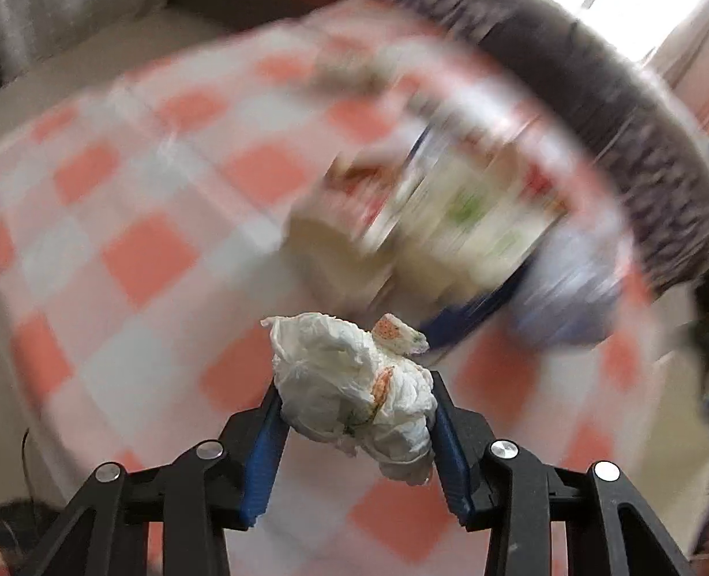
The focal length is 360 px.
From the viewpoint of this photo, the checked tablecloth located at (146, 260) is 204 mm away.
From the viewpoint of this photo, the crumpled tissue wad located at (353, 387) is 96 mm away.
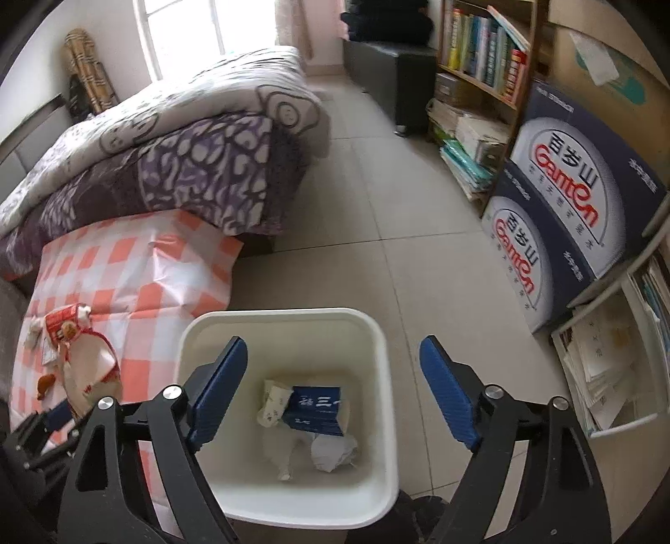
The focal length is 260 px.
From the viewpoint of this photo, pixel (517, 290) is 536 mm away.
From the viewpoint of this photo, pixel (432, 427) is 409 mm away.
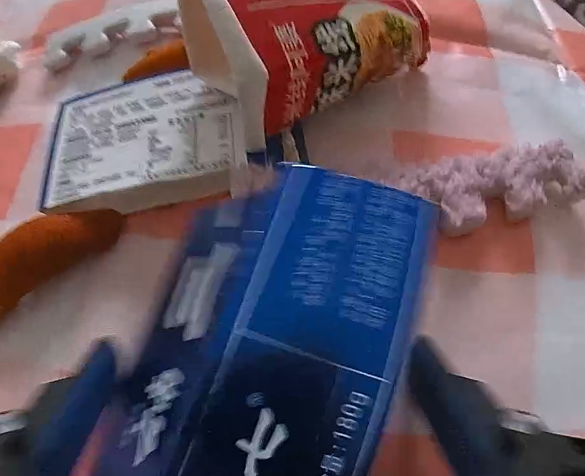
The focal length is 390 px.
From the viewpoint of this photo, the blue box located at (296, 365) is 80 mm away.
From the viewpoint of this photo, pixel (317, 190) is 97 mm away.
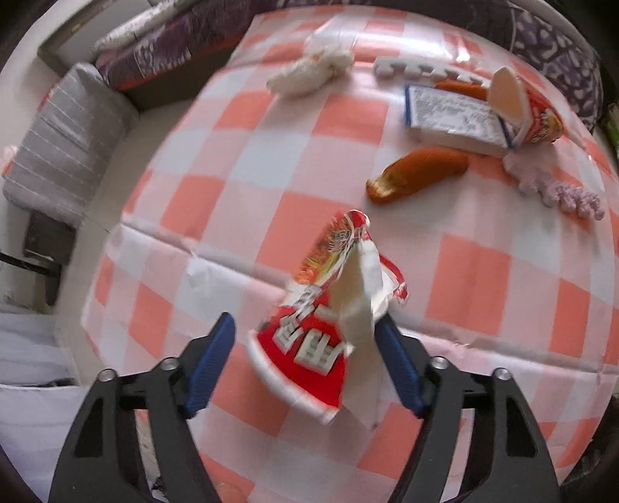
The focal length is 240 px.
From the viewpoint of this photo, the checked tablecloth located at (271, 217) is 167 mm away.
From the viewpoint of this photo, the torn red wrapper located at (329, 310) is 92 mm away.
